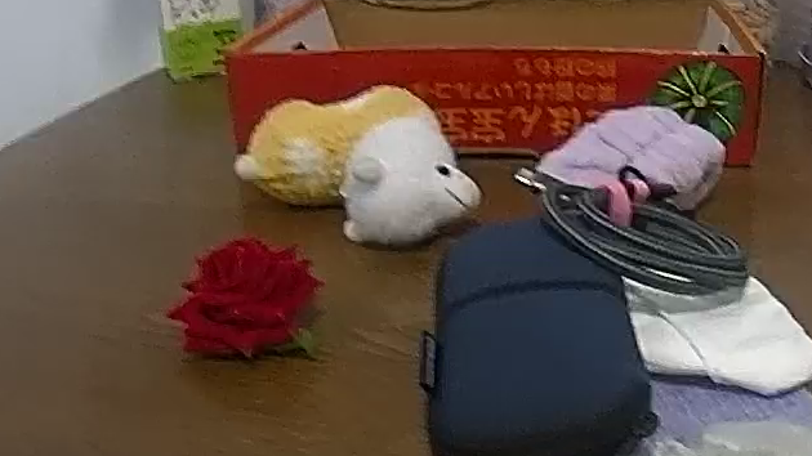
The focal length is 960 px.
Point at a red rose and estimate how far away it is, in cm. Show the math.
Location: (246, 296)
Endpoints: (227, 360), (260, 239)
Apparent size = √((260 - 227)² + (360 - 239)²) = 125 px
Physical size ≈ 4.9 cm
Distance = focal length × physical size / apparent size = 960 × 4.9 / 125 = 37.6 cm
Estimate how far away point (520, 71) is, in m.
0.549
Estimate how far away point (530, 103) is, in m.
0.559
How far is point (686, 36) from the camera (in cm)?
74.7
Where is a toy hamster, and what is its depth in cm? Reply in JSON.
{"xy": [361, 164], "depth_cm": 44.0}
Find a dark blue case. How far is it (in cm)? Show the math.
Location: (529, 352)
Endpoints: (420, 372), (636, 335)
Apparent size = √((636 - 420)² + (372 - 335)²) = 219 px
Physical size ≈ 7.2 cm
Distance = focal length × physical size / apparent size = 960 × 7.2 / 219 = 31.6 cm
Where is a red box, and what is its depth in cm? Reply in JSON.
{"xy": [491, 101], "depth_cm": 56.0}
